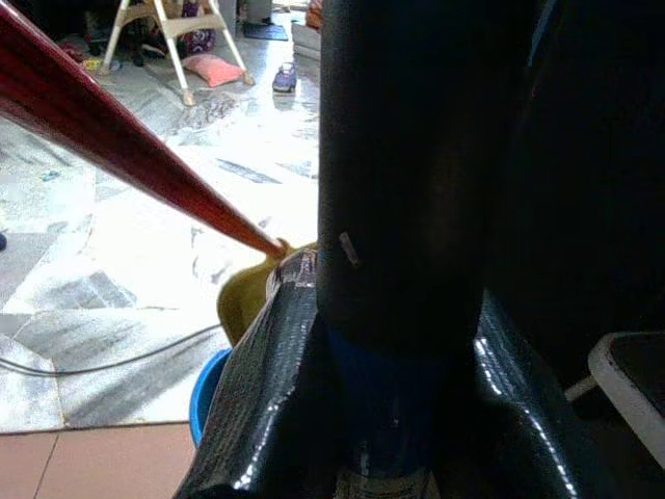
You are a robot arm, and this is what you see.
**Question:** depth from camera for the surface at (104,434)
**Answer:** 843 millimeters

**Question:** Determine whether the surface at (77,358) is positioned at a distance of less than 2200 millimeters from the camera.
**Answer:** Yes

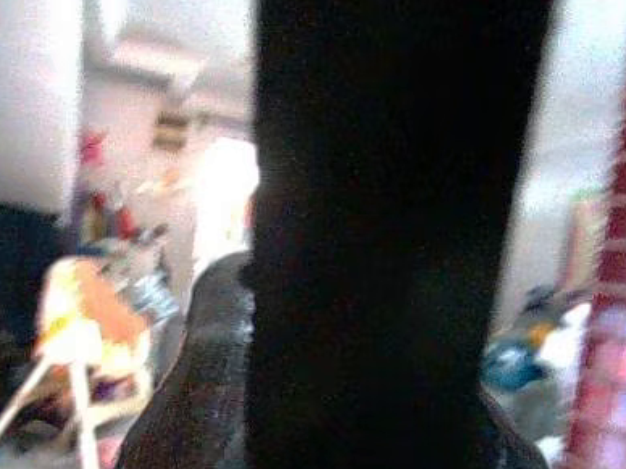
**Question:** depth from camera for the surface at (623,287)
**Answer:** 760 millimeters

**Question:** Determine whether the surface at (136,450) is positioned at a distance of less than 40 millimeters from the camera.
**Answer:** No

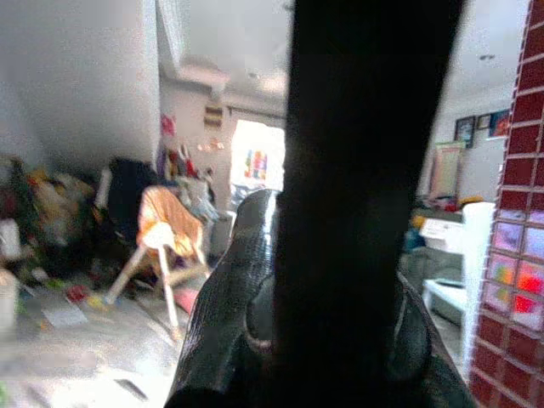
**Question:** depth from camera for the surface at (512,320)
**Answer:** 487 millimeters

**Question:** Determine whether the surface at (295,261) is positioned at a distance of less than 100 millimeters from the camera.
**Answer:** Yes

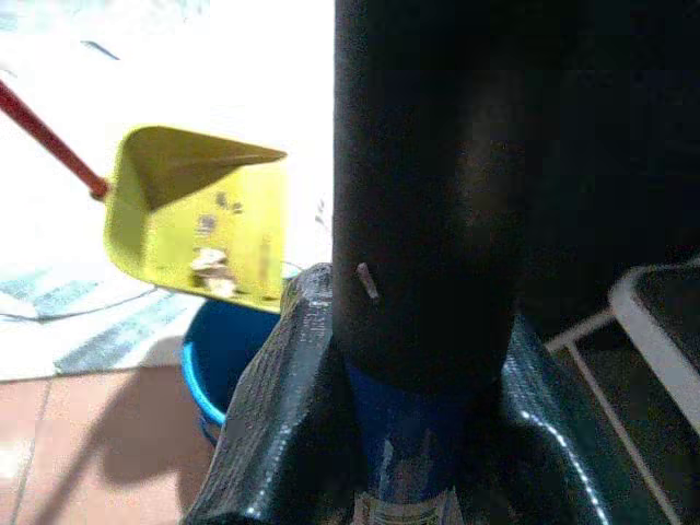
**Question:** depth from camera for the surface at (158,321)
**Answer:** 925 millimeters

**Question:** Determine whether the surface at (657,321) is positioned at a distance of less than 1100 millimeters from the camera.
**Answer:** Yes

